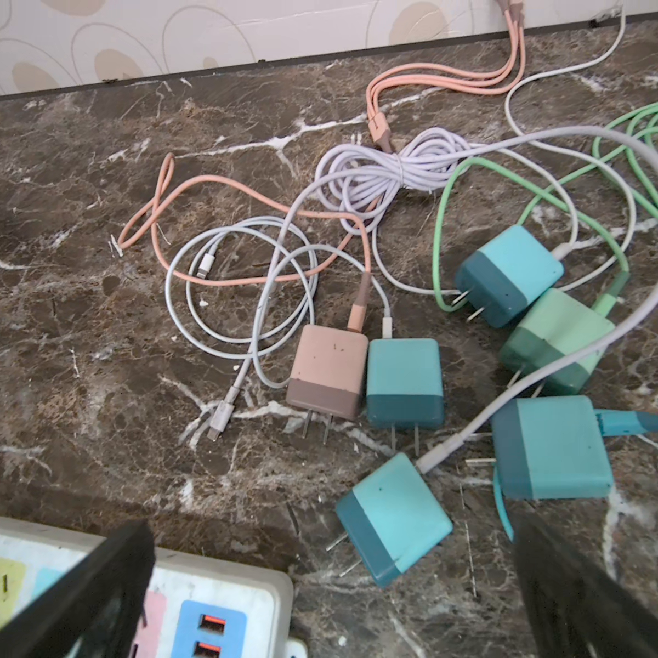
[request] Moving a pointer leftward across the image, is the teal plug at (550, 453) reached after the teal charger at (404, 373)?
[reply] no
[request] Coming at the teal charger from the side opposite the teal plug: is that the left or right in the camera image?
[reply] left
